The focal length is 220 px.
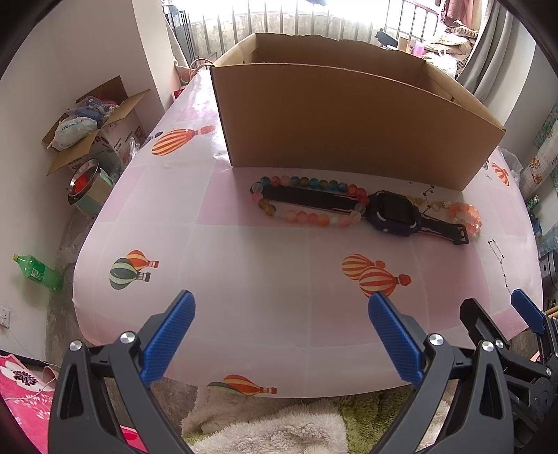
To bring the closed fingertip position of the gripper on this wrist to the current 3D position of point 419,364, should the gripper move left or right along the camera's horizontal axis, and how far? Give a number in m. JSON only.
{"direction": "right", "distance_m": 0.050}

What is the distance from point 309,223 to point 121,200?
0.722 feet

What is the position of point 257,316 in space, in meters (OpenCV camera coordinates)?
(-0.016, 0.059, 0.147)

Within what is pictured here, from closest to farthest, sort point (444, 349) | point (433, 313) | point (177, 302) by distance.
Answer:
1. point (444, 349)
2. point (177, 302)
3. point (433, 313)

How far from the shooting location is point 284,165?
215mm

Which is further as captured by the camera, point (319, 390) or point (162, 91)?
point (162, 91)

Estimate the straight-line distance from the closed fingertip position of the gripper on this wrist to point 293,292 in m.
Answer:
0.028

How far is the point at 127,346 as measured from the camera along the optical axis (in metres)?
0.056

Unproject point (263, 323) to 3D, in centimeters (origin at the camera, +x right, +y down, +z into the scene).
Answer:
(-1.1, 6.3, 14.4)

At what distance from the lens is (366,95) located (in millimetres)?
130

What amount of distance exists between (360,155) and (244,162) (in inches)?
4.64

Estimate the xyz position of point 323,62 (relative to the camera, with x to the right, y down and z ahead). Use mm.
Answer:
(71, -277, 257)

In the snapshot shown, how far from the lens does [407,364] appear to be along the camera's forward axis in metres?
0.060

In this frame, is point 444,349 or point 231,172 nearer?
point 444,349

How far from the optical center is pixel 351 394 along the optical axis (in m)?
0.116

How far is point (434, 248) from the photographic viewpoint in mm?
169

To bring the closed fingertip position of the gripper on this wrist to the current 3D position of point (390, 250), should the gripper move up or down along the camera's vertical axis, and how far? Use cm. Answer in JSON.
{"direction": "up", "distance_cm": 2.2}

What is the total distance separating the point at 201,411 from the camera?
0.117 metres

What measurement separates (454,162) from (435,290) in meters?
0.142

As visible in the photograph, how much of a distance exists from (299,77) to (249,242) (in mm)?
137

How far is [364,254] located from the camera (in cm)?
16.9

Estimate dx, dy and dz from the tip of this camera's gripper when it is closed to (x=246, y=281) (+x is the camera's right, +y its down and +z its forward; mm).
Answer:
(-25, 0, 30)

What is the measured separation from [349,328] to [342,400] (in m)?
0.057

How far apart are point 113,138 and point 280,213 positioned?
0.961 meters

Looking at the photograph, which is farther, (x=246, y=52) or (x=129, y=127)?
(x=129, y=127)

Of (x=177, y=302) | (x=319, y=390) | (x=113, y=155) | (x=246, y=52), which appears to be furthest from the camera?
(x=113, y=155)

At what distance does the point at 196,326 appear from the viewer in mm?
143
